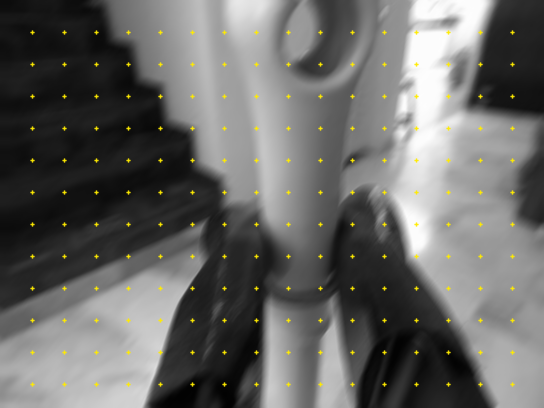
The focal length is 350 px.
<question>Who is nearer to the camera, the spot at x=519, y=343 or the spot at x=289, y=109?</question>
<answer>That would be the spot at x=289, y=109.</answer>
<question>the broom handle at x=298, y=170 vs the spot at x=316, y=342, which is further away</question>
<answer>Farther: the spot at x=316, y=342</answer>
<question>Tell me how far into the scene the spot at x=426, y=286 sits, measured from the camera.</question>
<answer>Roughly 7.2 centimetres from the viewpoint.</answer>
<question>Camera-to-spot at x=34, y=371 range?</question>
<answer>It's roughly 91.6 centimetres from the lens.</answer>
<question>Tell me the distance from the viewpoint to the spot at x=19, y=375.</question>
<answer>It's roughly 90.9 centimetres from the lens.</answer>
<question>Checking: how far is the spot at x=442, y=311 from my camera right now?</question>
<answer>About 7.4 centimetres.</answer>
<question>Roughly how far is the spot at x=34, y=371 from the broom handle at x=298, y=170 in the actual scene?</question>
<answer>About 114.9 centimetres apart.</answer>
